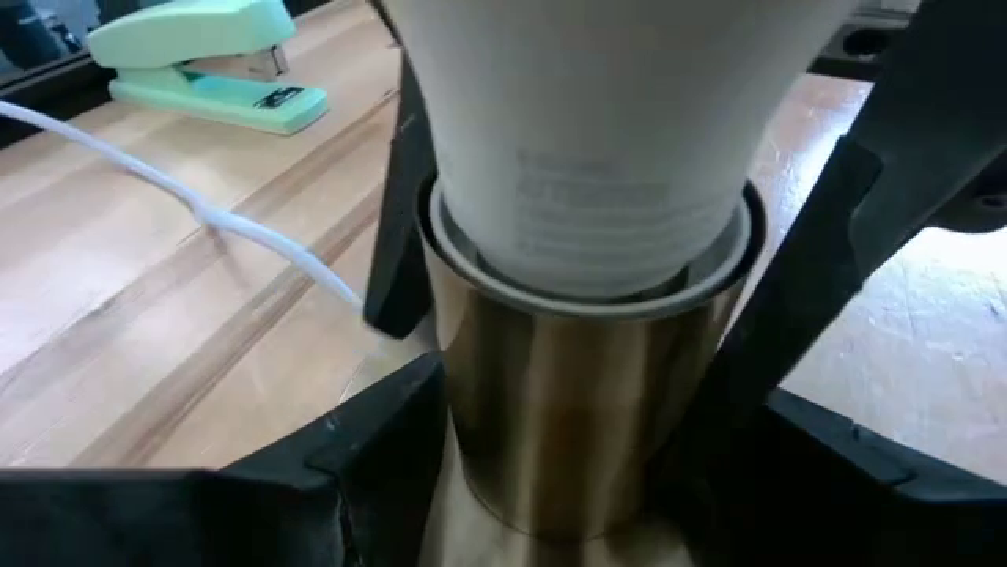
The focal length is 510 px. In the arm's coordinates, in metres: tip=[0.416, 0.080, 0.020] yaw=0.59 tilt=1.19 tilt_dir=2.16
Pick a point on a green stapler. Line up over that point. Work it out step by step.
Green stapler: at (213, 65)
Where the gripper would land: (550, 450)
Offset right in the image: about -0.150 m
Offset up in the image: about 0.181 m
Image right, in the arm's axes = (cos(yaw), sin(yaw)) = (cos(0.59), sin(0.59)) = (0.831, 0.556)
Image up, in the arm's axes = (-sin(yaw), cos(yaw)) = (-0.556, 0.831)
Move = offset right * image right + offset up * image up = -0.150 * (0.831, 0.556) + 0.181 * (-0.556, 0.831) = (-0.225, 0.067) m
New position = tip + move = (0.416, 0.080) + (-0.225, 0.067) = (0.191, 0.147) m
Length of the move = sqrt((-0.225)^2 + 0.067^2) = 0.235 m
Lined up to begin with (within 0.02 m)? 0.235 >= 0.02, so no
